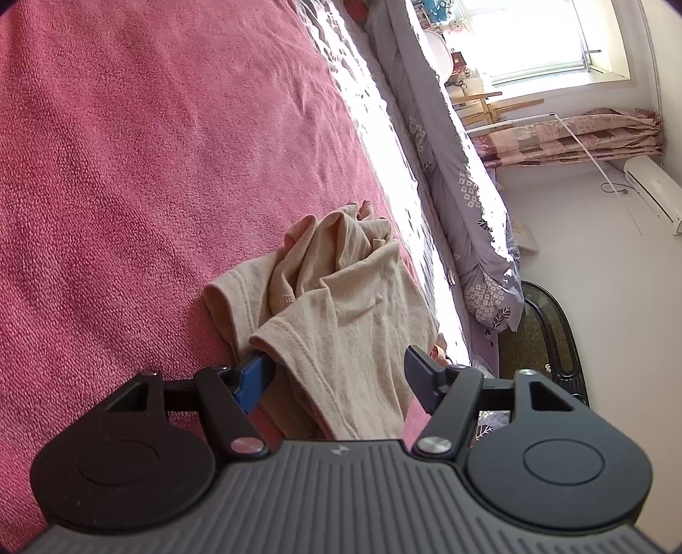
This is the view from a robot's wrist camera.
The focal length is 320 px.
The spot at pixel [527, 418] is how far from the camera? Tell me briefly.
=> Approximately 6.1 cm.
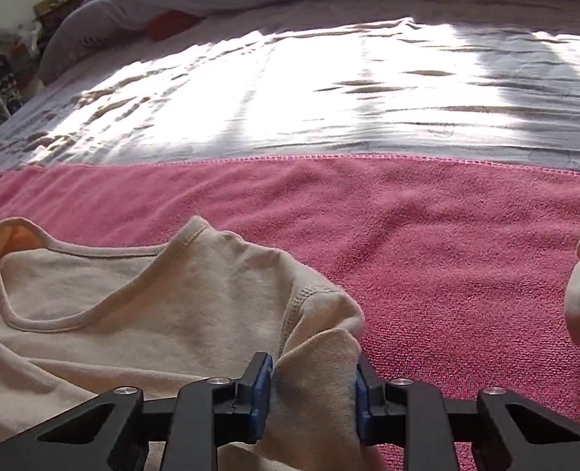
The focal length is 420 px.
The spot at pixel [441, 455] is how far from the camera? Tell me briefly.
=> Approximately 6.1 cm.
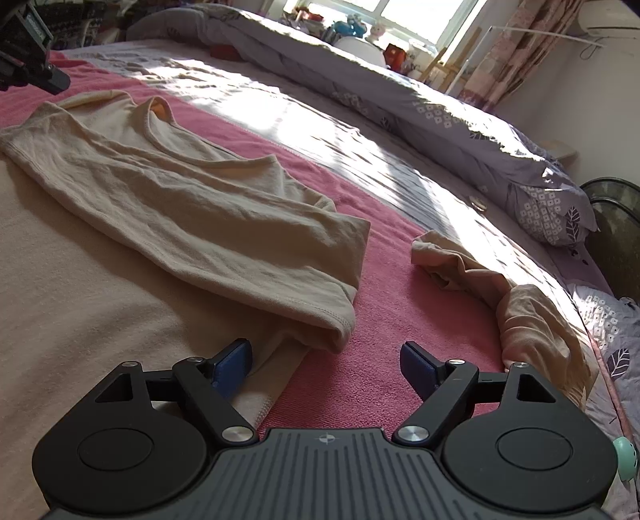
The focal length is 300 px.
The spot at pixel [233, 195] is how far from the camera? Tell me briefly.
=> Approximately 22.7 cm.
